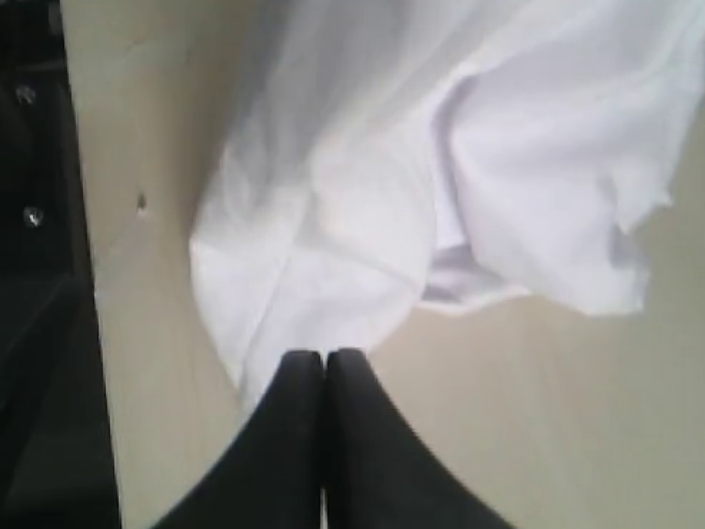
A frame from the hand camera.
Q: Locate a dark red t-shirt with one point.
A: I'd need a view that shows the dark red t-shirt, and this one doesn't.
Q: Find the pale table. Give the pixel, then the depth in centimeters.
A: (578, 432), 30.4 cm
